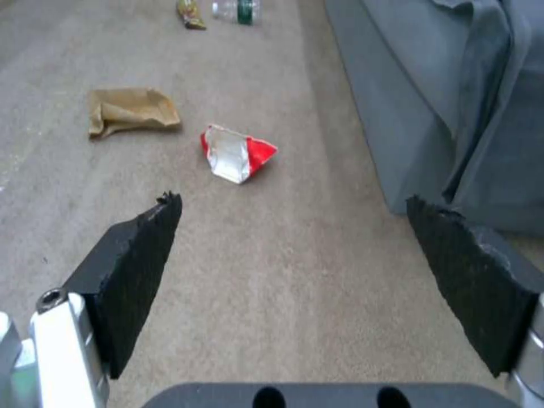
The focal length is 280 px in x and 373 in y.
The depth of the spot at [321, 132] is 68cm.
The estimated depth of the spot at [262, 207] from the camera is 52cm.
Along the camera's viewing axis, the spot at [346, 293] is 44cm out.
